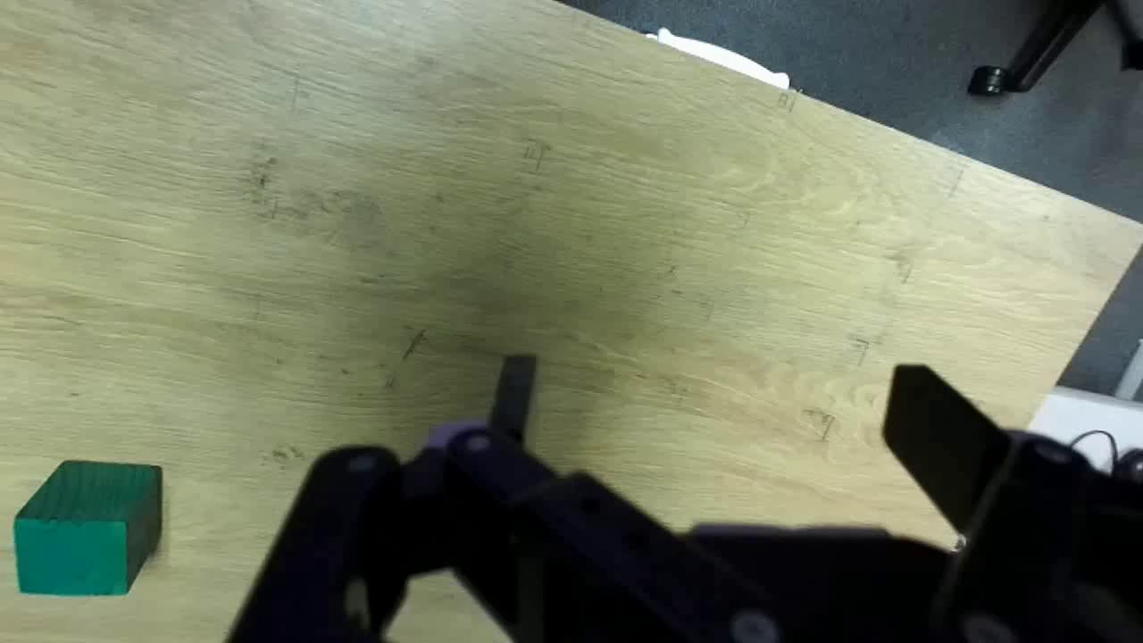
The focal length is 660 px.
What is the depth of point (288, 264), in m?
0.347
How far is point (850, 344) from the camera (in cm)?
42.8
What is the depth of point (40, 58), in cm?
29.3
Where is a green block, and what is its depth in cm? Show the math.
Pixel: (84, 528)
Edge pixels: (87, 461), (87, 596)
Span in pixels = 596 − 461 = 135 px
True span ≈ 7.2 cm
Distance = focal length × true span / span in pixels = 660 × 7.2 / 135 = 35.2 cm
